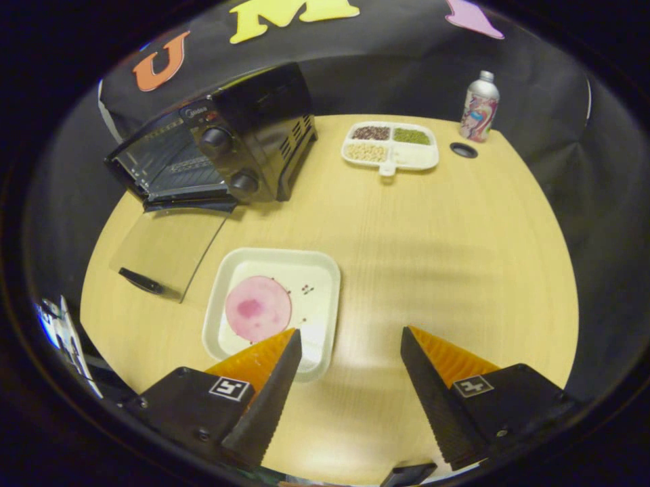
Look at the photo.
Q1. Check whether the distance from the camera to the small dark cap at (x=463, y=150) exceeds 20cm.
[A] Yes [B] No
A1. A

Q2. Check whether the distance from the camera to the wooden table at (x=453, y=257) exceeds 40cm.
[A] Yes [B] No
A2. B

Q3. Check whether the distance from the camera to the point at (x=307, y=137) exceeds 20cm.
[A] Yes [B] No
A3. A

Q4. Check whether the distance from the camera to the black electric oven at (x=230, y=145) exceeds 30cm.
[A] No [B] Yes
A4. A

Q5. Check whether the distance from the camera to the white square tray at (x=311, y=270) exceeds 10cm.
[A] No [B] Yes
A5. B

